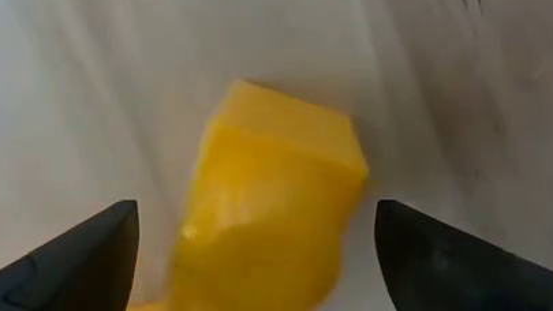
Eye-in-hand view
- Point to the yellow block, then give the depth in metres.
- x=266, y=224, 0.09 meters
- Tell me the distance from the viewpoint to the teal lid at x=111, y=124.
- There isn't a teal lid in this view.
